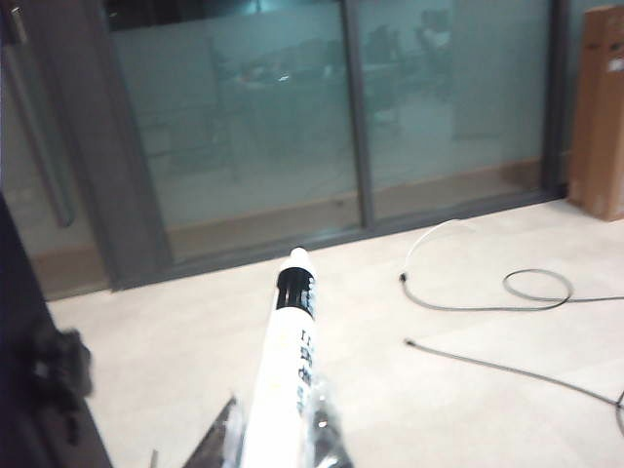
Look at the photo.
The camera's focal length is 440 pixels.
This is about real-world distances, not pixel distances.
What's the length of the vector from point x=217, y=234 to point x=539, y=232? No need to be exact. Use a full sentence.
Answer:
The 3D distance between point x=217, y=234 and point x=539, y=232 comes to 1.6 m.
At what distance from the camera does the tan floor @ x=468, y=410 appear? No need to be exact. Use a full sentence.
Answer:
The tan floor @ x=468, y=410 has a depth from the camera of 1.2 m.
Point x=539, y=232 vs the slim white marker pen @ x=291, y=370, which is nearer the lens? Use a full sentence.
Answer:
Out of point x=539, y=232 and the slim white marker pen @ x=291, y=370, closest to the camera is the slim white marker pen @ x=291, y=370.
